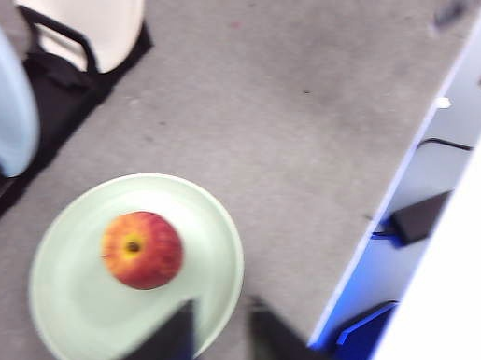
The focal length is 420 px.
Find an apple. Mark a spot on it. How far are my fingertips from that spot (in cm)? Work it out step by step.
Where the fingertips would meet: pixel (222, 310), depth: about 13.3 cm
Apple: pixel (142, 246), depth: about 31.4 cm
Forward = object depth - fingertip depth = 31.4 - 13.3 = 18.1 cm
Right of the fingertips: about -6.0 cm
Down from the fingertips: about -1.0 cm
Straight-line distance = sqrt(forward^2 + right^2 + down^2) = sqrt(18.1^2 + (-6.0)^2 + (-1.0)^2) = 19.1 cm
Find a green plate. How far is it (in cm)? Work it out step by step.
Position in the image: (91, 319)
Edges: (29, 293), (241, 249)
Span in the image = sqrt((241 - 29)^2 + (293 - 249)^2) = 217 px
Physical span: about 20.6 cm
Distance = focal length * physical span / span in the image = 420 * 20.6 / 217 = 39.9 cm
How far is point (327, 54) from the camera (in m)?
0.500
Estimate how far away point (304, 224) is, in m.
0.425
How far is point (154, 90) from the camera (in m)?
0.509
